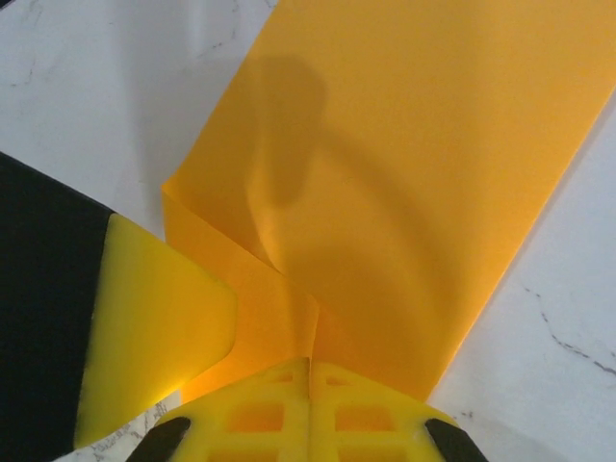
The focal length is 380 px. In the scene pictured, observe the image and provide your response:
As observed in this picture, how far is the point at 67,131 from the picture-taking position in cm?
14.7

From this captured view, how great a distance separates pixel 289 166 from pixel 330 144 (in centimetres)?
1.3

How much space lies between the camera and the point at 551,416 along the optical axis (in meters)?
0.078

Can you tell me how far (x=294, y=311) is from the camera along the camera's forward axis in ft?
0.332

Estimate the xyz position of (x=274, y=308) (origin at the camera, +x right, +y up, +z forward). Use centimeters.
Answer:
(-0.9, -2.0, 10.3)

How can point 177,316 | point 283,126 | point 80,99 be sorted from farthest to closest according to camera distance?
point 80,99 > point 283,126 > point 177,316

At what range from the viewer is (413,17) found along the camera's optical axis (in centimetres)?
10.5

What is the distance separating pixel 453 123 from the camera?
9.5cm

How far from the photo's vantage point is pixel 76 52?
154mm

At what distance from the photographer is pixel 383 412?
6.9 centimetres

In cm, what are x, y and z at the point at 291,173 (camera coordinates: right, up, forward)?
(-0.5, 1.7, 10.9)

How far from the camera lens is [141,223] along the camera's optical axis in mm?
125

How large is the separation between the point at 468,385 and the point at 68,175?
0.491 ft

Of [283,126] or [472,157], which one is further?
[283,126]

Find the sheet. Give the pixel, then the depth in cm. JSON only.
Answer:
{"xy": [414, 184], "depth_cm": 9.6}

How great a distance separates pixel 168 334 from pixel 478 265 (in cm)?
6.8

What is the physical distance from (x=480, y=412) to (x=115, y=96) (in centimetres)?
15.4

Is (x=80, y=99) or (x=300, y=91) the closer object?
(x=300, y=91)
